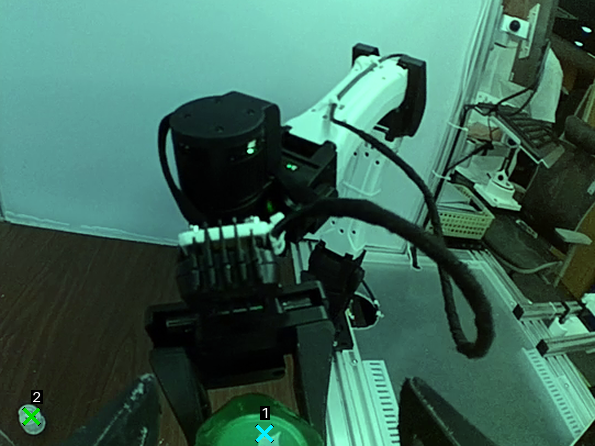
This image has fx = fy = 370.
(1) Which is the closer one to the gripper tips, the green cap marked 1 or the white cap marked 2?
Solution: the green cap
